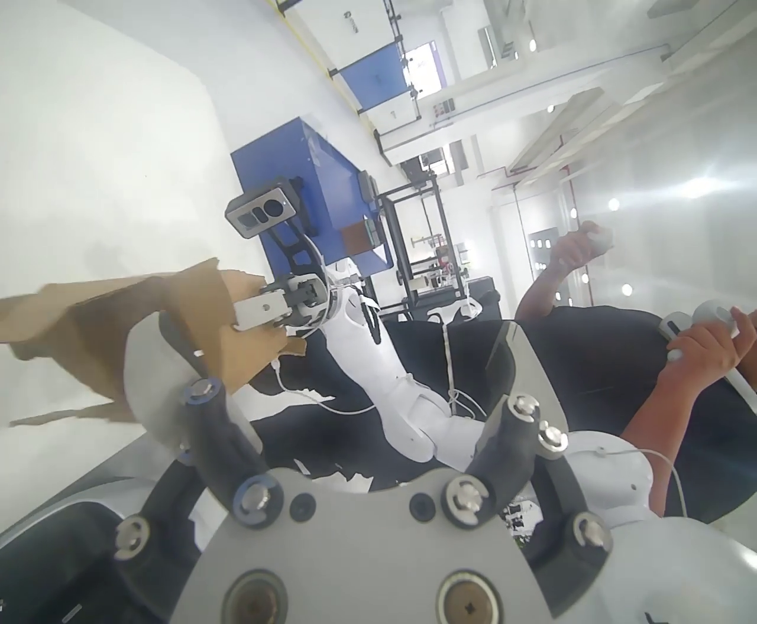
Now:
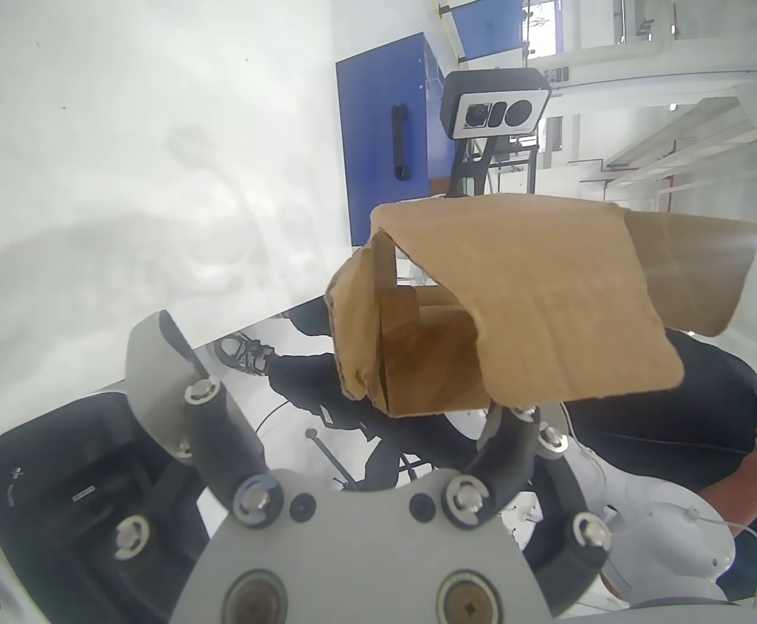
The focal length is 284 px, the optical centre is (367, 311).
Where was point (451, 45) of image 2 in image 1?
[347, 100]
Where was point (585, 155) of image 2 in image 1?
[489, 167]
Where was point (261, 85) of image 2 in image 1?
[163, 193]
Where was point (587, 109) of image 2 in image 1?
[478, 129]
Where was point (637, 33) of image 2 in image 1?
[502, 56]
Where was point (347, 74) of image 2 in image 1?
[243, 162]
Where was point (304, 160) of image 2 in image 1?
[218, 242]
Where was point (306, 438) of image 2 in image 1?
hidden
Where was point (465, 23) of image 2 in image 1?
[355, 80]
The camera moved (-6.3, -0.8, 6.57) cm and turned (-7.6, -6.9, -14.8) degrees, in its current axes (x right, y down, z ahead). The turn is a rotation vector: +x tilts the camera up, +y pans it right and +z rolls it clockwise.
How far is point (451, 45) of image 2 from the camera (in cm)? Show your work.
In image 1: (347, 100)
Lens distortion: too large to triangulate
Estimated depth ≈ 397.9 cm
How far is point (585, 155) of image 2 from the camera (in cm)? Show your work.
In image 1: (489, 167)
Lens distortion: too large to triangulate
Estimated depth ≈ 586.8 cm
